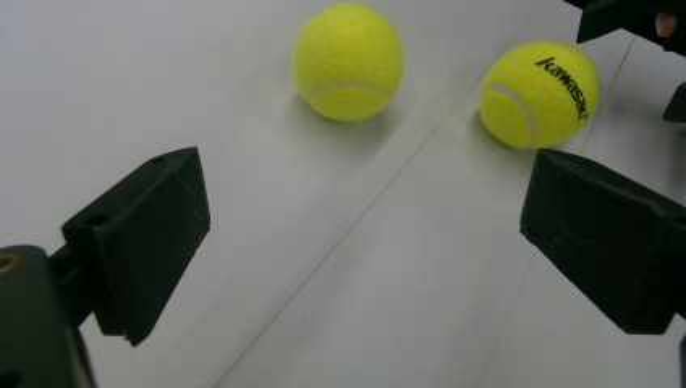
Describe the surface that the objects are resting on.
They are resting on a smooth, pale grey or white surface with thin dark lines across it.
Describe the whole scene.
Two yellow tennis balls sit near the top of a pale surface, and the one on the right has dark lettering on it. Two dark gripper fingers reach in from the left and right sides. More dark parts are partly visible in the top right corner.
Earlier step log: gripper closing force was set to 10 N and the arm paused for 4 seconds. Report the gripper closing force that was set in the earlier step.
The gripper closing force was set to 10 N.
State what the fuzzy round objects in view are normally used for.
Playing tennis
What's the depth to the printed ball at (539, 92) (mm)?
The z-distance from the camera to the printed ball at (539, 92) is 198 millimetres.
